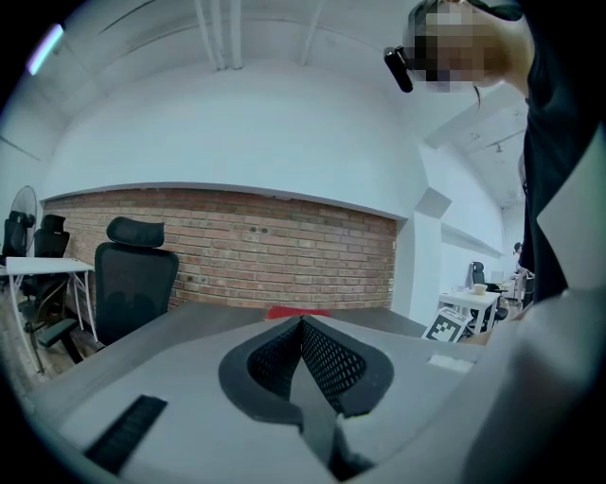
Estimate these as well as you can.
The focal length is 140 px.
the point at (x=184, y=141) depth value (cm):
70.9
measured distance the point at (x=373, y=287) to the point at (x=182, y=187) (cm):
159.6
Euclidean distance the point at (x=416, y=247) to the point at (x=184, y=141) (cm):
189.7
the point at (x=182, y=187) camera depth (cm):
76.2
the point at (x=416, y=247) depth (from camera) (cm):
95.0
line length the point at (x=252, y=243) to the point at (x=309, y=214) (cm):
43.6
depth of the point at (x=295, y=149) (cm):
86.6
